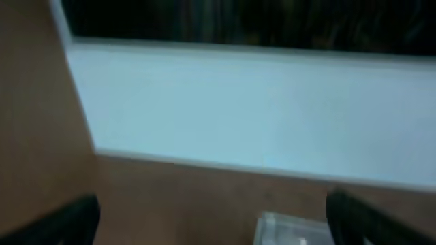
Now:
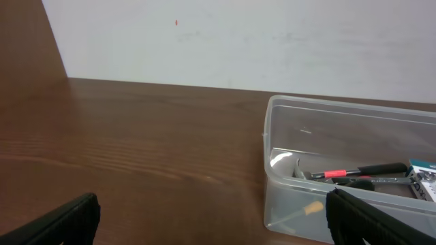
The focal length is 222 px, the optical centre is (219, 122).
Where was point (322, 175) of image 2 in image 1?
out of view
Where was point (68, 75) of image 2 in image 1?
[96, 150]
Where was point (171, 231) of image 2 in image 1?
out of view
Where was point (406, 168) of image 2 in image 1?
out of view
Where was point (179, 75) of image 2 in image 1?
[188, 157]
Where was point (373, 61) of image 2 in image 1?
[348, 156]
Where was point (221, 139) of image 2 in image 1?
[222, 235]
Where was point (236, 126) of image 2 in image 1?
[234, 219]
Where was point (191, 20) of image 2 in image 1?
[199, 120]
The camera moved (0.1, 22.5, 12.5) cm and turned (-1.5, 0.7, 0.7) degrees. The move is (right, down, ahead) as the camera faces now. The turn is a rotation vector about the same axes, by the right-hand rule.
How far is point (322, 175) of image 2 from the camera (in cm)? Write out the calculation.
Same point in image 1: out of view, so can't triangulate
Depth ≈ 32.6 cm
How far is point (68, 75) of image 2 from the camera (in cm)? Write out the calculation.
Same point in image 1: (96, 150)
Lens distortion: small
Corrected for the turn = (96, 150) rotated by (1.5, -0.7, -0.7) degrees = (93, 146)
Disparity in y = 146 - 75 = 71 px
Pixels from centre = 146 - 122 = 24 px
Depth = (focal length · move down - pixels from centre · move ahead) / disparity = (222 · 22.5 - 24 · 12.5) / 71 = (4995 - 300) / 71 = 4695 / 71 = 66.1 cm
